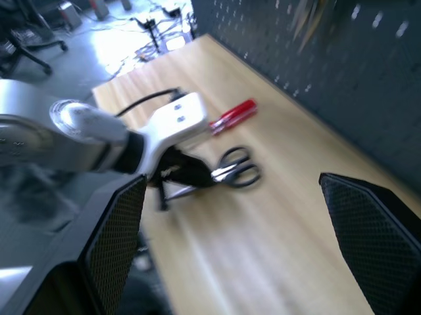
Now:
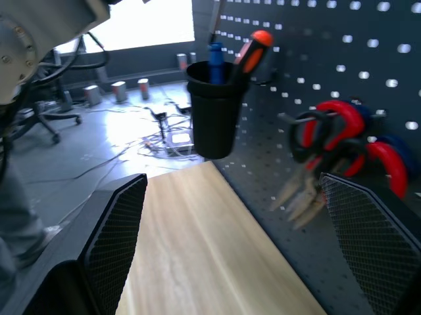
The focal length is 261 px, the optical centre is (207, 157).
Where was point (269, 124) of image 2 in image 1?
out of view
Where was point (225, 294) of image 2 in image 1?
[239, 139]
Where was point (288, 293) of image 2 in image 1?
[300, 127]
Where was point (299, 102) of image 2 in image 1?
out of view
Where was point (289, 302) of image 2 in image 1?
[301, 134]
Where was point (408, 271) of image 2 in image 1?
on the gripper
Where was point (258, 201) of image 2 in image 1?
[262, 52]
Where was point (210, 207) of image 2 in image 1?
[214, 74]
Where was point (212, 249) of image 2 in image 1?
[221, 108]
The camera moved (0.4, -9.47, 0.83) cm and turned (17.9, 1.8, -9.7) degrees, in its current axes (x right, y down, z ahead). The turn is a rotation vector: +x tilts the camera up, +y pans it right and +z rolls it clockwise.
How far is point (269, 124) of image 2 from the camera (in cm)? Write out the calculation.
Match in image 1: out of view, so can't triangulate
Depth ≈ 34.2 cm
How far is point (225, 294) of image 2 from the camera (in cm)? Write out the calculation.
Match in image 1: (239, 139)
Lens distortion: small
With the camera's turn undone = (239, 139) rotated by (-17.9, -1.8, 9.7) degrees = (227, 227)
Shift in y = 227 − 294 = -67 px
Pixels from centre = 227 − 157 = 70 px
Depth = (focal length × move down − pixels from centre × move ahead) ÷ shift = (261 × (-9.47) − 70 × 0.83) ÷ (-67) = (-2471.67 − 58.1) ÷ (-67) = -2529.77 ÷ (-67) = 37.8 cm
